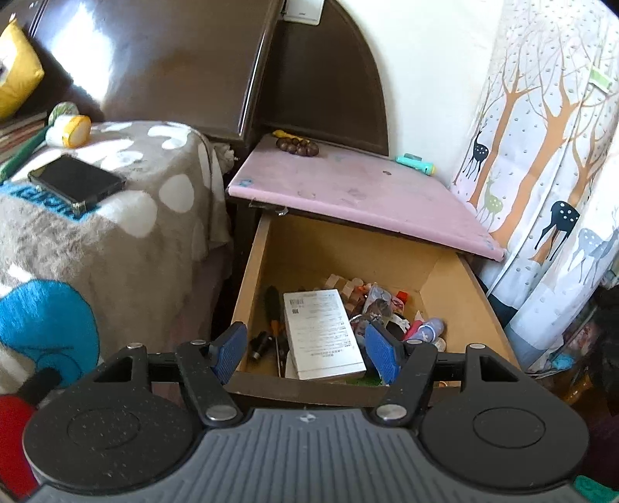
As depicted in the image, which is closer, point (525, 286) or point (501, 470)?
point (501, 470)

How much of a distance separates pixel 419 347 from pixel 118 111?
0.684m

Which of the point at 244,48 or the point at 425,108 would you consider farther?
the point at 425,108

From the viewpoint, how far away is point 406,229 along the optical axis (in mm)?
411

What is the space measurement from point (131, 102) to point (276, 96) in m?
0.341

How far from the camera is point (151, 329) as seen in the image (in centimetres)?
26.8

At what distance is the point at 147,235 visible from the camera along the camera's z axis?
28.1 cm

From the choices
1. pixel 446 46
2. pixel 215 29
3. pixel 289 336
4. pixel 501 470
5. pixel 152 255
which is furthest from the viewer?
pixel 446 46

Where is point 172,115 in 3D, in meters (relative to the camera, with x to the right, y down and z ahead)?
(-0.271, -0.286, 0.488)

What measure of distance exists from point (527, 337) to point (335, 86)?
2.256ft

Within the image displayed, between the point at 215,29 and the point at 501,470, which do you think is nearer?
the point at 501,470

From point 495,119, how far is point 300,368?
23.80 inches

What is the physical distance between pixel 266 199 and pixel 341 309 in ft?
0.616

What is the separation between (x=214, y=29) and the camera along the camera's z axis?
0.433m

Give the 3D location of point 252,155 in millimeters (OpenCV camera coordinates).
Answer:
(-100, -189, 504)

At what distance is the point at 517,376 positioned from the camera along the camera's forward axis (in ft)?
0.212

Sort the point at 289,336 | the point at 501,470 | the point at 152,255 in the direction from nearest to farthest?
the point at 501,470
the point at 152,255
the point at 289,336

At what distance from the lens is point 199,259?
0.435 metres

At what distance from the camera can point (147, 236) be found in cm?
27.9

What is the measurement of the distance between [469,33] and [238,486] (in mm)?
895

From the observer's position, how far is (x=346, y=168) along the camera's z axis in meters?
0.559

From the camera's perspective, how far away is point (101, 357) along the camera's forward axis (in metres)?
0.192

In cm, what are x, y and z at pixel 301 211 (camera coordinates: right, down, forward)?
(-0.7, -6.5, 40.3)
